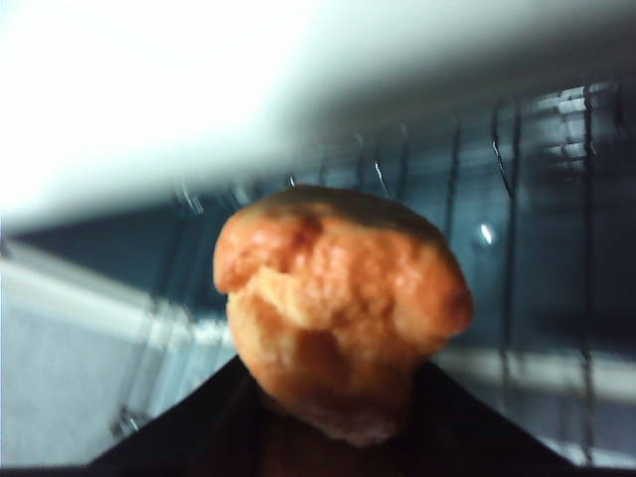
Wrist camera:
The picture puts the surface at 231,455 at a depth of 8.5 cm.
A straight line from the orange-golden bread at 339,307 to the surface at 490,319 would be 13.9 cm long.
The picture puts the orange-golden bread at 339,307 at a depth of 7.8 cm.
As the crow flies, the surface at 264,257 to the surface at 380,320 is 2.4 cm.
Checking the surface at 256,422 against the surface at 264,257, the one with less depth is the surface at 264,257.
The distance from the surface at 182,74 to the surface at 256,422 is 12.3 cm.
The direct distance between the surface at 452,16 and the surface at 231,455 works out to 13.5 cm.
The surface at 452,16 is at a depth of 13.9 cm.
